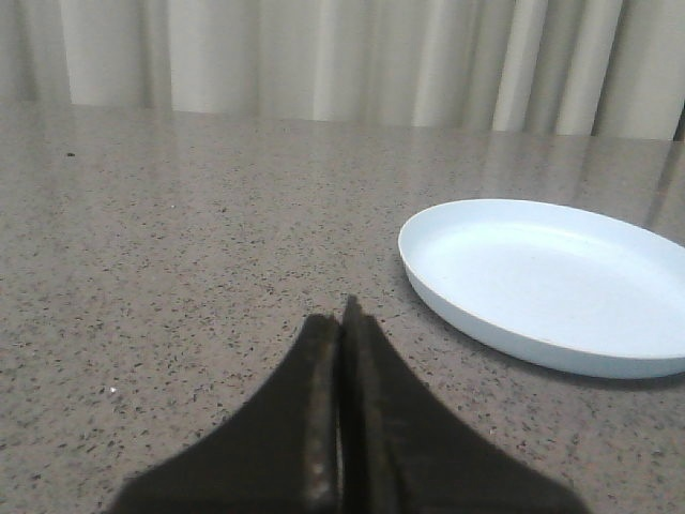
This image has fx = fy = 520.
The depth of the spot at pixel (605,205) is 465 mm.
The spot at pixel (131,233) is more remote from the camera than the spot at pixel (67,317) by 88 mm.
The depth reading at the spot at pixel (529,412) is 218 mm.
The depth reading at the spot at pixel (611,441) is 206 mm.
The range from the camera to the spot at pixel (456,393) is 226 mm.
